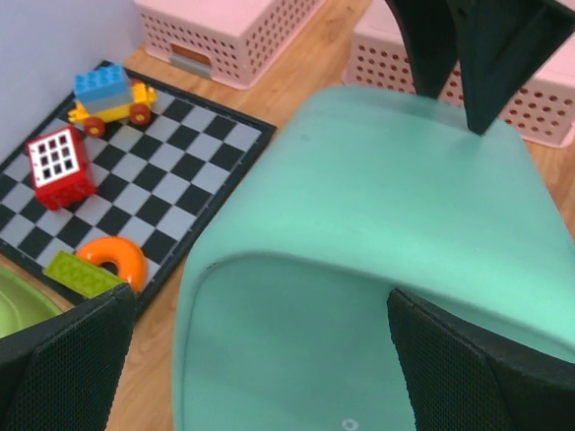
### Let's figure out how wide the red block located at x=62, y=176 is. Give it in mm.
68

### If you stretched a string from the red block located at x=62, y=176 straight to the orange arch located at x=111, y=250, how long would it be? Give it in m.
0.120

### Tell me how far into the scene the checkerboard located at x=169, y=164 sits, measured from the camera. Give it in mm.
540

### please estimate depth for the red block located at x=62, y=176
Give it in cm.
51.2

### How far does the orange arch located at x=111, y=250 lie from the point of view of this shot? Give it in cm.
47.6

